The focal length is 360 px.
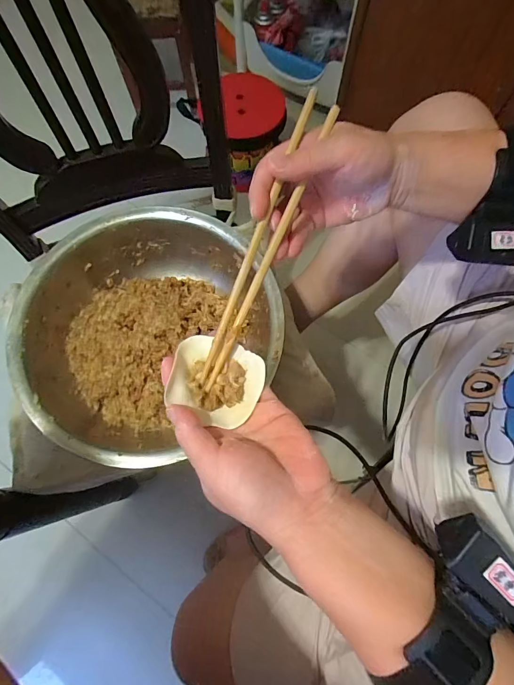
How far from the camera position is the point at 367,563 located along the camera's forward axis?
0.21m

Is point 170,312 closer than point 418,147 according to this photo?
No

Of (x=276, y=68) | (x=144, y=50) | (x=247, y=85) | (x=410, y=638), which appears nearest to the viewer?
(x=410, y=638)

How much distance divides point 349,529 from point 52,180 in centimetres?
59.8

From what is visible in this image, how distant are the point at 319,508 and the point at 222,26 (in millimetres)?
1598

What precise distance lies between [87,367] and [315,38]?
3.989 ft

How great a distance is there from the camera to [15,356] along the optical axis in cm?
43.8

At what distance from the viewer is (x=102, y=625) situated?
2.774ft

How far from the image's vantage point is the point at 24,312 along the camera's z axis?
46.0cm

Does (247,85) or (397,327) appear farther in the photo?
(247,85)

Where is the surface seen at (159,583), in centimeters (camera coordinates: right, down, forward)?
(-25.0, 62.1, 92.6)

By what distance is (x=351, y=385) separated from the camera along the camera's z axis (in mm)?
1013

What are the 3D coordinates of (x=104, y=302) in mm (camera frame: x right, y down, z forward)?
(-225, -59, 531)

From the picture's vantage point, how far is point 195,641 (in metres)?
0.43

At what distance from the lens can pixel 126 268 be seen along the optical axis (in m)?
0.56

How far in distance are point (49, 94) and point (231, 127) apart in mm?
661

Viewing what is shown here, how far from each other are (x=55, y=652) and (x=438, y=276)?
41.73 inches

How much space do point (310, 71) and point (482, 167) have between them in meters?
1.12

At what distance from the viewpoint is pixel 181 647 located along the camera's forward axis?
42.1cm

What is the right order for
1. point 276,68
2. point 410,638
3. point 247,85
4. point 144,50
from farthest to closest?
point 276,68 → point 247,85 → point 144,50 → point 410,638

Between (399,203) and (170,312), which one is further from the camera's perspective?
(170,312)

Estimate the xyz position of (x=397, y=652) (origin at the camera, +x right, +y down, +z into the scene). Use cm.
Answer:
(7.8, 17.3, 20.0)

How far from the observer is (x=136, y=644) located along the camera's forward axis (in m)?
0.86
